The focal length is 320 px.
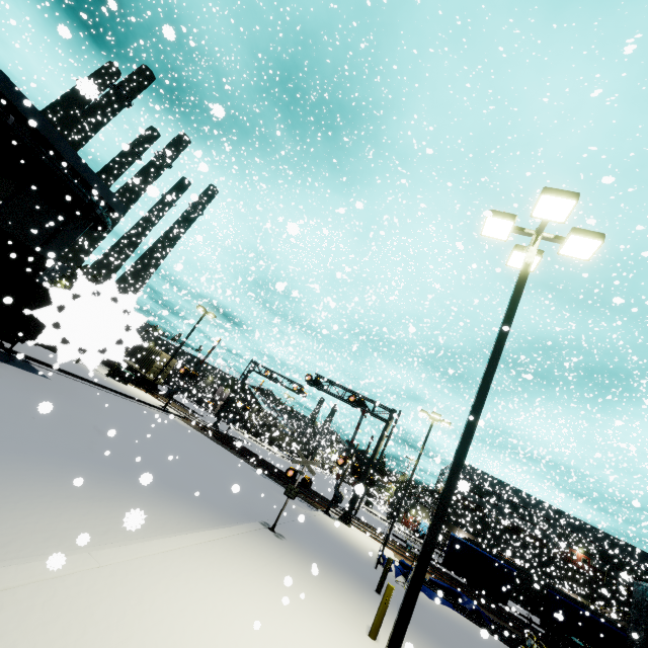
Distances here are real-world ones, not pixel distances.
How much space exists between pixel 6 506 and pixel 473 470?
67.1m

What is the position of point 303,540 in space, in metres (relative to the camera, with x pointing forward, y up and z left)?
(12.74, -8.50, 0.82)

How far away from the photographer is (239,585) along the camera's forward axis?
22.0 feet

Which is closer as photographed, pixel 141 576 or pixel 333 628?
pixel 141 576

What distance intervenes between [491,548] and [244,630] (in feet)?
211

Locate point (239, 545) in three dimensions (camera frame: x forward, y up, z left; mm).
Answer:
(8734, -5964, 2279)

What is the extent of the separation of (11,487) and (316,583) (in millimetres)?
7759

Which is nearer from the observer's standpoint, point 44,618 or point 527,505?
point 44,618

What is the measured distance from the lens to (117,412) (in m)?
17.5

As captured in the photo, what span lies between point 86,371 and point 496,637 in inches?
1093

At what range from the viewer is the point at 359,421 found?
971 inches

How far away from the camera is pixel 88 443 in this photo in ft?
34.6

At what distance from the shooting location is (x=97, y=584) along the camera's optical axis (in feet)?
15.0

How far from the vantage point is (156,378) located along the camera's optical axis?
31391 millimetres

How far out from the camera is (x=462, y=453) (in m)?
5.81

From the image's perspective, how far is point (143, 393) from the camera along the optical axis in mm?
30031

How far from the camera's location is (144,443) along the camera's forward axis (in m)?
14.4

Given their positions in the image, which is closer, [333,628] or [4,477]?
[4,477]

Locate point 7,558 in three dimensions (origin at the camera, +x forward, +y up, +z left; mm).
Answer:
(4520, -3270, 4414)

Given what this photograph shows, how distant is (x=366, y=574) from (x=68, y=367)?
2100 cm

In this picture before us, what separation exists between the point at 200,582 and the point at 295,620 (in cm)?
219

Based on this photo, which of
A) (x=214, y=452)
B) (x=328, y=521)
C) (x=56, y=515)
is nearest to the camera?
(x=56, y=515)

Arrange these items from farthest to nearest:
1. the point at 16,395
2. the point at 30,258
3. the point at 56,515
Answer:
1. the point at 30,258
2. the point at 16,395
3. the point at 56,515
